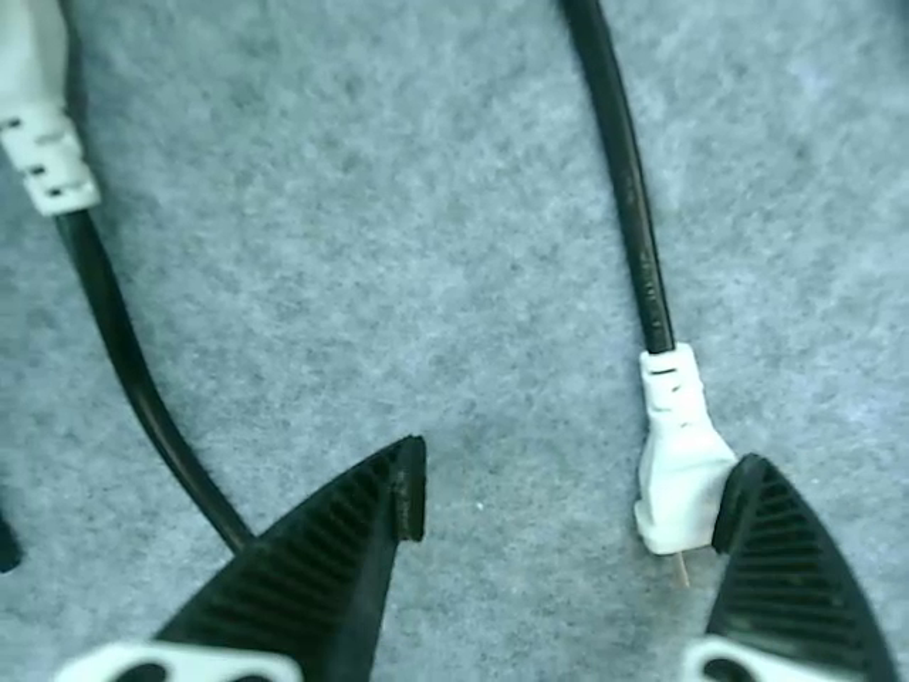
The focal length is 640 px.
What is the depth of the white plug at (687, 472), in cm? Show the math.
True size ≈ 4.0 cm
Endpoints: (685, 549), (691, 346)
Size in the image = √((691 - 685)² + (549 - 346)²) = 203 px
Depth = focal length × true size / size in the image = 640 × 4.0 / 203 = 12.6 cm
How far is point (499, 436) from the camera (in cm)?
13.2
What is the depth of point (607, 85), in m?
0.105
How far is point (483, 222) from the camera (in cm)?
11.6
